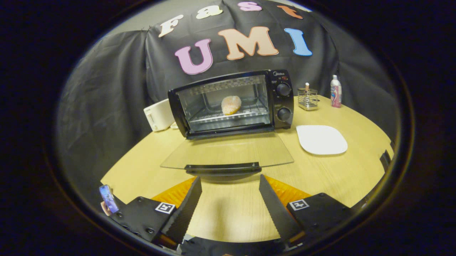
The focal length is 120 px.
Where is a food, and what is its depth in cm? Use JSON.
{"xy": [232, 100], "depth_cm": 33.0}
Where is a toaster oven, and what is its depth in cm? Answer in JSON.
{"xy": [255, 92], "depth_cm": 48.1}
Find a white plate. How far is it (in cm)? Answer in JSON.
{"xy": [322, 140], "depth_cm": 23.4}
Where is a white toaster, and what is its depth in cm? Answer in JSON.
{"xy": [159, 114], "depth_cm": 50.6}
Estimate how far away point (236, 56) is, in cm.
59.6
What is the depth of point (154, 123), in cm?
51.6
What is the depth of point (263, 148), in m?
0.278
